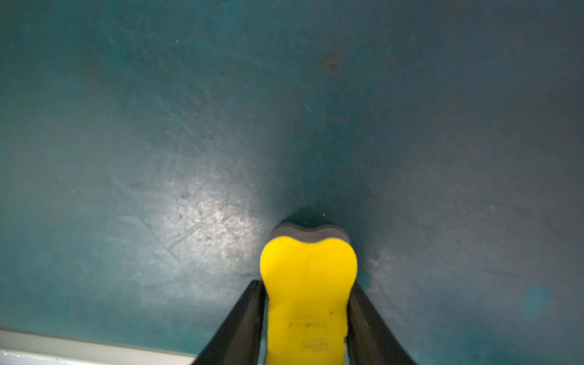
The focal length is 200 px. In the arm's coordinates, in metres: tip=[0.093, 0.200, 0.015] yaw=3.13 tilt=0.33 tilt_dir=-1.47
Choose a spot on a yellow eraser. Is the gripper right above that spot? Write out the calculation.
Yellow eraser: pixel (308, 259)
Going straight down, the gripper lands at: (305, 297)
Gap right in the picture ≈ 0.000 m
Gap up in the picture ≈ 0.026 m
Picture right, in the arm's axes = (cos(yaw), sin(yaw)) = (cos(3.13), sin(3.13)) = (-1.000, 0.012)
Picture up, in the arm's axes = (-sin(yaw), cos(yaw)) = (-0.012, -1.000)
Move = gap right × picture right + gap up × picture up = 0.000 × (-1.000, 0.012) + 0.026 × (-0.012, -1.000) = (0.000, -0.026) m
New position = tip + move = (0.093, 0.200) + (0.000, -0.026) = (0.093, 0.174) m
Length of the move = √(0.000² + (-0.026)²) = 0.026 m
Lined up (within 0.02 m)? 0.026 ≥ 0.02, so no
